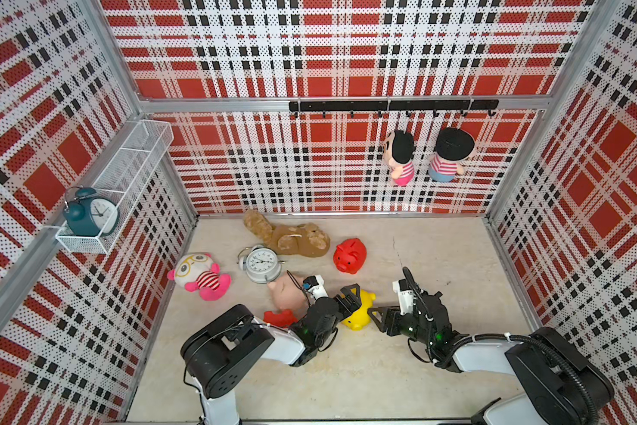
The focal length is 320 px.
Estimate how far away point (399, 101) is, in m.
0.90
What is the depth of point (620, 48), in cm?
72.4
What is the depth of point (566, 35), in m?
0.80
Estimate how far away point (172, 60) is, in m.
0.84
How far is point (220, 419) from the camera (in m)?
0.59
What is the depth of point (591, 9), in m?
0.76
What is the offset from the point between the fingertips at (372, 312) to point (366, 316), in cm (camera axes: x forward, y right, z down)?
-1.7, -1.9, 0.7
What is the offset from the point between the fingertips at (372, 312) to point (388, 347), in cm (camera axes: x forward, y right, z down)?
1.0, 4.6, 10.3
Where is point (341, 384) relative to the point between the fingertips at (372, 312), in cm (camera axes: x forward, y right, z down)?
-5.9, -9.0, 17.8
